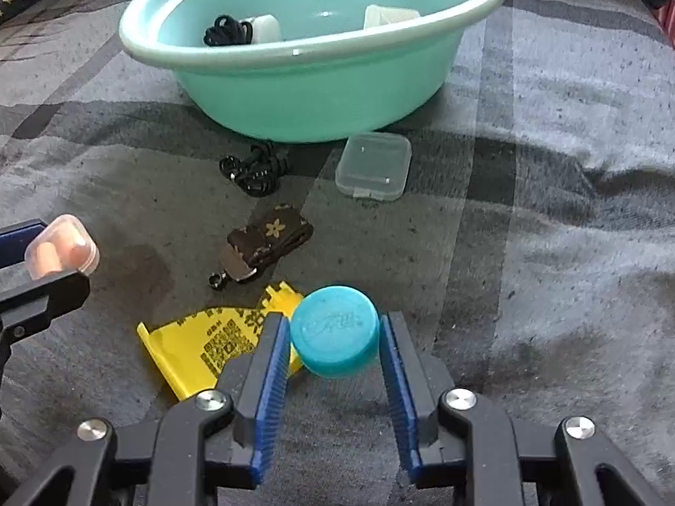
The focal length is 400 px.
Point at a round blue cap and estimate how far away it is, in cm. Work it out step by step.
Position in the image: (336, 320)
Opposite edges: (334, 285), (334, 377)
Size in pixels = 377 − 285 = 92 px
Real size ≈ 3.0 cm
Distance from the camera = focal length × real size / size in pixels = 400 × 3.0 / 92 = 13.0 cm
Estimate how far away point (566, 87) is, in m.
0.277
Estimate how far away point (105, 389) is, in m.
0.166
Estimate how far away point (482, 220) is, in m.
0.210
